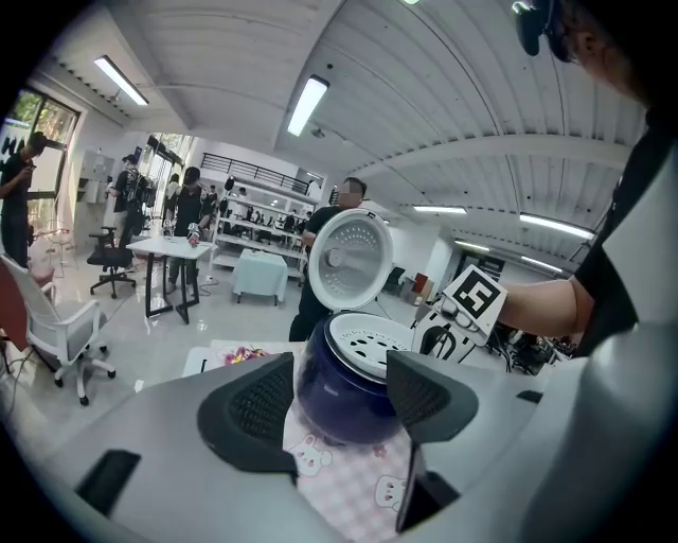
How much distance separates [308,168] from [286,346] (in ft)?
12.760

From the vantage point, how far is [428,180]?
2.640 meters

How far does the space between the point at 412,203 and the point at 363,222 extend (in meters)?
4.358

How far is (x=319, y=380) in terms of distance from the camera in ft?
0.809

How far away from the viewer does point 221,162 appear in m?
3.008

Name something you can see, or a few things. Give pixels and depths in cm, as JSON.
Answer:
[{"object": "cooker", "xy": [336, 409], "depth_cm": 22.0}]

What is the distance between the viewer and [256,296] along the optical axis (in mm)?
2351

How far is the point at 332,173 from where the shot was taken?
138.47 inches

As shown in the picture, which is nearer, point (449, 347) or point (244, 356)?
point (449, 347)

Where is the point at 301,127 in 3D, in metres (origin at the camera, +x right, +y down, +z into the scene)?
(-0.485, -1.980, 1.688)

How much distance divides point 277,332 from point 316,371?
170.0 cm

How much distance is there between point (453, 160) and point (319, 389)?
10.003ft

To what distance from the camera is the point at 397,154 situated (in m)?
2.252

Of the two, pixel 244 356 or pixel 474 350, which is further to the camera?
pixel 244 356

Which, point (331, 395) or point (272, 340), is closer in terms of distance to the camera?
point (331, 395)

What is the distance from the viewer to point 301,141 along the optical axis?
8.416ft

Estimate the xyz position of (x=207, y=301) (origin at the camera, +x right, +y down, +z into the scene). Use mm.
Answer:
(-1674, 341, 1726)

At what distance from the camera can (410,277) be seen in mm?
4906
